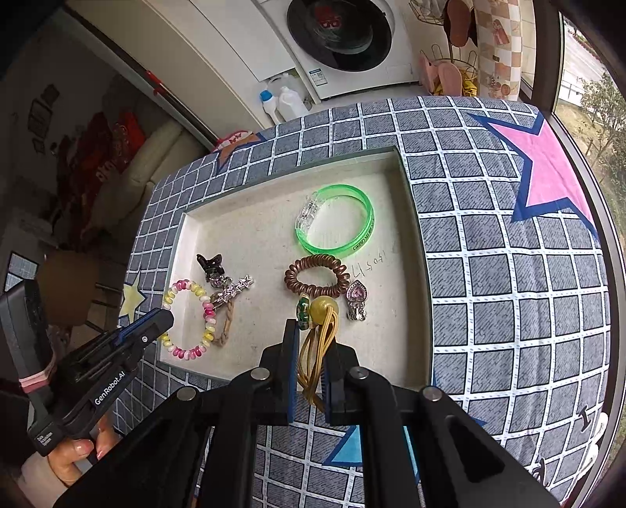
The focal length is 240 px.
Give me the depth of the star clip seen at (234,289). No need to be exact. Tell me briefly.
About 250 millimetres.
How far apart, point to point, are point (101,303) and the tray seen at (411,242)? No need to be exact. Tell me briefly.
About 2125 millimetres, straight-line.
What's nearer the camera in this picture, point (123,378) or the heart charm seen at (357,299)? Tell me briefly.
Point (123,378) is nearer.
